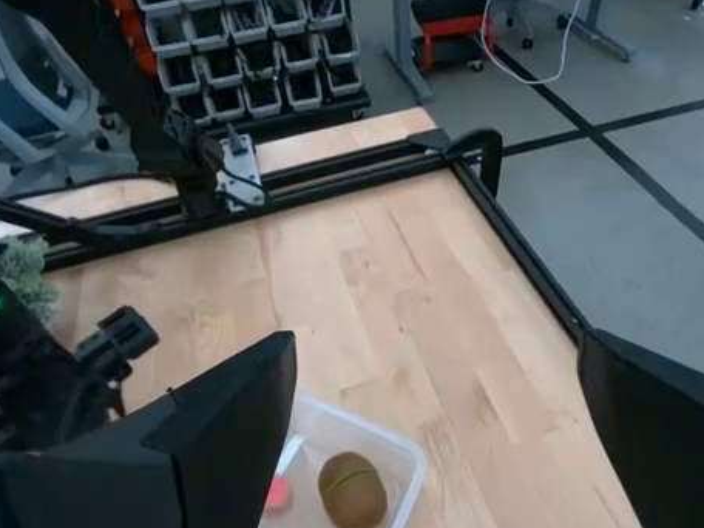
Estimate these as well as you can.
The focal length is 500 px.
> how far away is the point at (195, 74) from the camera in this shot
In centimeters, please. Digits only.
219
> Give a pixel on any storage bins, and its distance along the optical axis in centimeters.
(255, 48), 217cm
